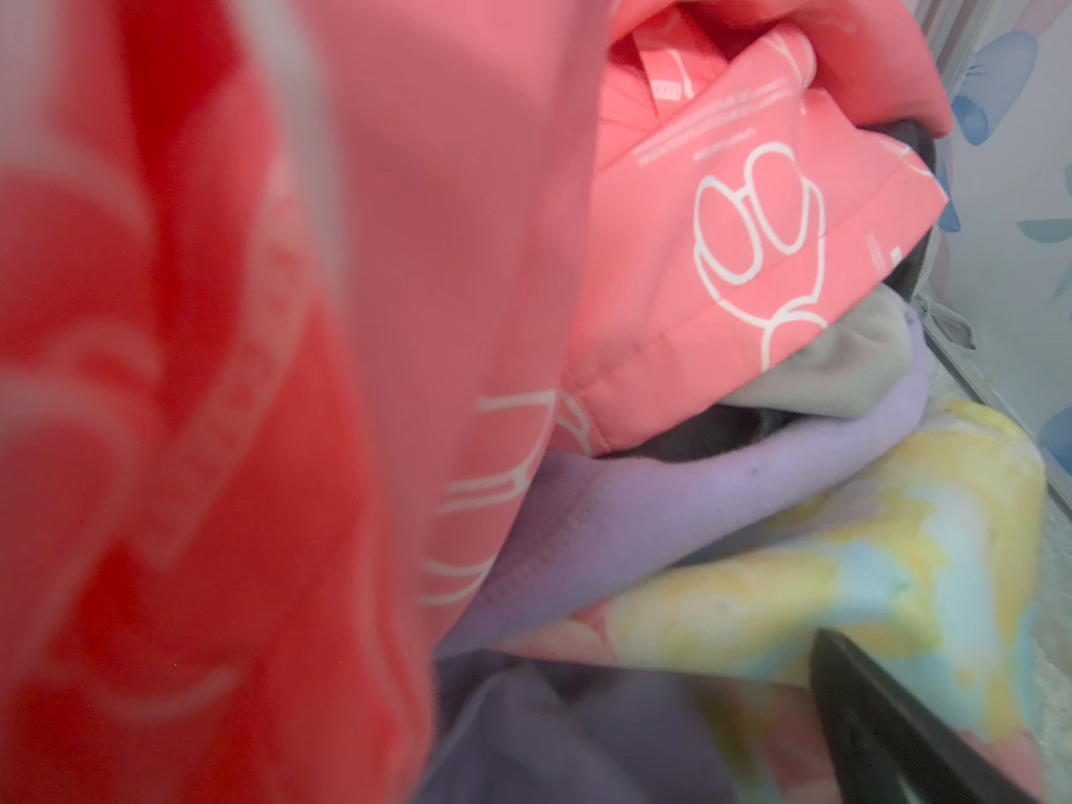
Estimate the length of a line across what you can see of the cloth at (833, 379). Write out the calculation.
Physical size ≈ 2.2 cm
Endpoints: (808, 345), (860, 417)
Size in pixels = √((860 - 808)² + (417 - 345)²) = 89 px
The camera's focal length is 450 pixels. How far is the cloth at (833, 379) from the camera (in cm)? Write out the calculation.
Distance from the camera = focal length · physical size / size in pixels = 450 · 2.2 / 89 = 11.1 cm
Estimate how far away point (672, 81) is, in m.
0.122
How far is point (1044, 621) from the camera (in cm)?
17.6
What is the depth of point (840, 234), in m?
0.119
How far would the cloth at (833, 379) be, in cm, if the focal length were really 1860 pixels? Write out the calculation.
Distance from the camera = focal length · physical size / size in pixels = 1860 · 2.2 / 89 = 46.0 cm
